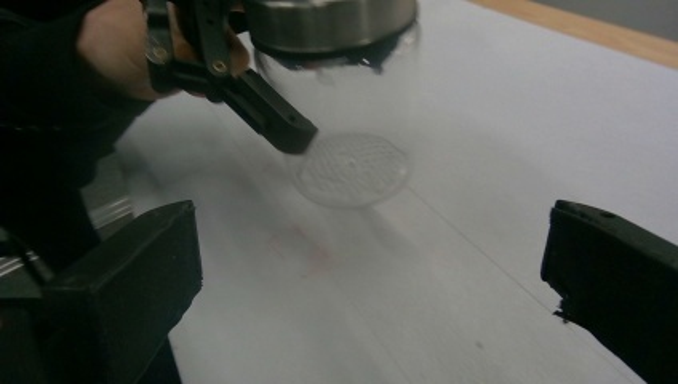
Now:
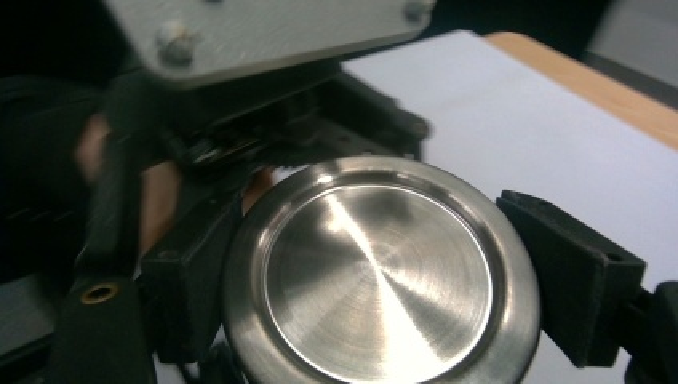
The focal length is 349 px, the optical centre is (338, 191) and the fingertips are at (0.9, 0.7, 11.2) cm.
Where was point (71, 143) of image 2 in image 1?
[72, 38]
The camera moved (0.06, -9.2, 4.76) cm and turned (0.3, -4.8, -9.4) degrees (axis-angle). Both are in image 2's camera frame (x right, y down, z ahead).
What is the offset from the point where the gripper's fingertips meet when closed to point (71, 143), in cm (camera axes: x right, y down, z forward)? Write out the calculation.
Match in image 1: (72, 38)
Lens distortion: small
Without the rotation = (72, 38) rotated by (-0.3, 4.8, 9.4) degrees = (142, 12)
Shift in y = 12 - 143 = -131 px
Pixels from centre = 12 - 191 = -179 px
Depth = (focal length · move down - pixels from centre · move ahead) / shift = (349 · (-9.2) - (-179) · 4.76) / (-131) = (-3210.8 - (-852.04)) / (-131) = -2358.76 / (-131) = 18.0 cm
Right of the camera ≈ -14.0 cm
Down from the camera ≈ -2.5 cm
From the fingertips = (right, down, depth) - fingertips = (-14.0, -2.5, 18.0) - (0.9, 0.7, 11.2) = (-14.9, -3.2, 6.8) cm
Between the fingers? no
